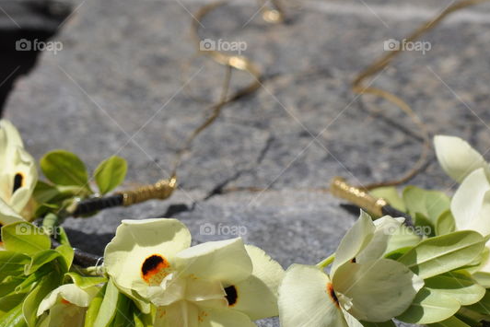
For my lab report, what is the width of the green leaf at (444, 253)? 12 millimetres.
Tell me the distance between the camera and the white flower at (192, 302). 432 millimetres.
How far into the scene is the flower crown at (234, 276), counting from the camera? 427 millimetres.
